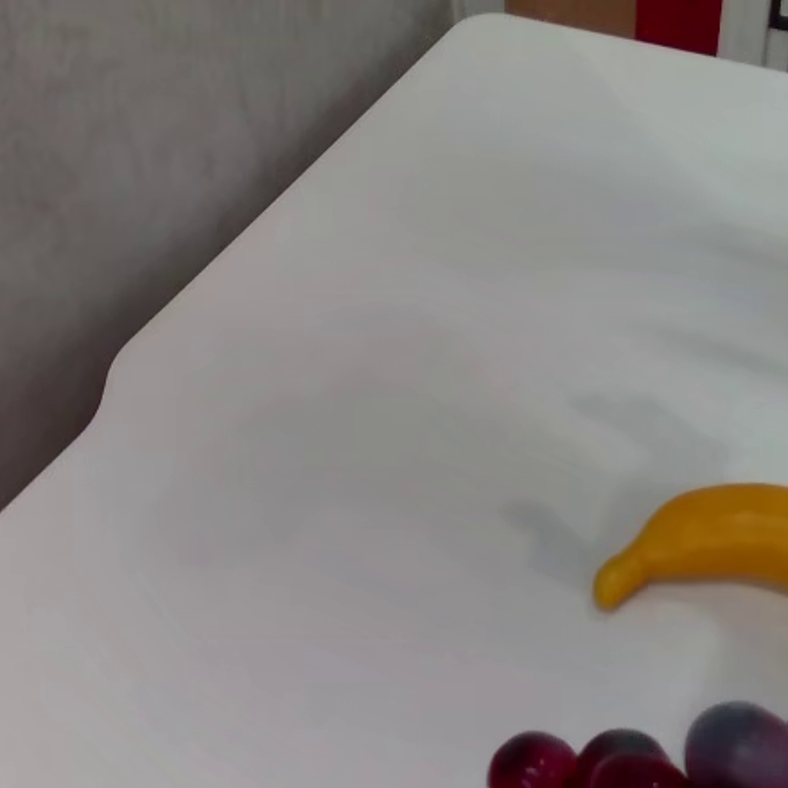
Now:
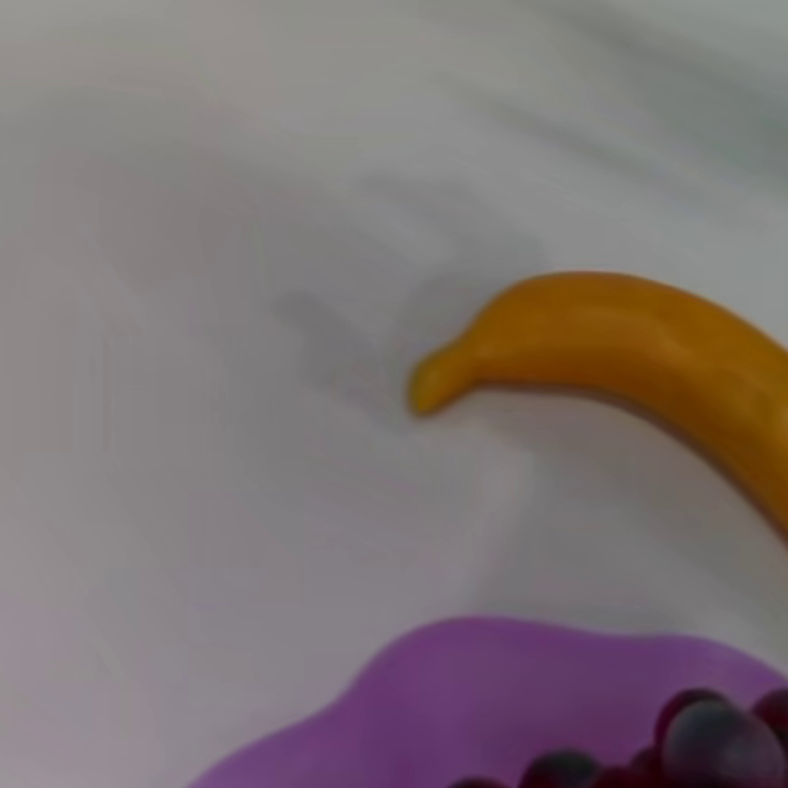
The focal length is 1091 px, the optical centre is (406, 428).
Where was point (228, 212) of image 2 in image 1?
[447, 456]
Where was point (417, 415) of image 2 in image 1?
[603, 609]
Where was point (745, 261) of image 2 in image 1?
out of view
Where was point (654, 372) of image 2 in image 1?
out of view
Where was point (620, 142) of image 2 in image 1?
[761, 362]
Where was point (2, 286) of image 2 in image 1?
[288, 530]
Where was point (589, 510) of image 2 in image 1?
[753, 680]
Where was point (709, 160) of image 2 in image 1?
out of view
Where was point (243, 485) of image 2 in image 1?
[472, 673]
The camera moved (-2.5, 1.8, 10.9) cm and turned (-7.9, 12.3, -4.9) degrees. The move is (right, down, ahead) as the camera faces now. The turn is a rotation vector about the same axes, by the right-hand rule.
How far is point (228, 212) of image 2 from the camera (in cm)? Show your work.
In image 1: (447, 456)
Lens distortion: small
With the camera's turn undone = (447, 456) rotated by (7.9, -12.3, 4.9) degrees = (214, 297)
Disparity in y = 297 − 212 = 85 px
Pixels from centre = 297 − 428 = -131 px
Depth = (focal length × move down − pixels from centre × move ahead) ÷ disparity = (1091 × 1.8 − (-131) × 10.9) ÷ 85 = (1963.8 − (-1427.9)) ÷ 85 = 3391.7 ÷ 85 = 39.9 cm
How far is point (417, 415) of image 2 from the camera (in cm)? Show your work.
In image 1: (603, 609)
Lens distortion: small
With the camera's turn undone = (603, 609) rotated by (7.9, -12.3, 4.9) degrees = (356, 461)
Disparity in x = 356 − 417 = -61 px
Pixels from centre = 356 − 406 = -50 px
Depth = (focal length × move right − pixels from centre × move ahead) ÷ disparity = (1091 × (-2.5) − (-50) × 10.9) ÷ (-61) = (-2727.5 − (-545)) ÷ (-61) = -2182.5 ÷ (-61) = 35.8 cm
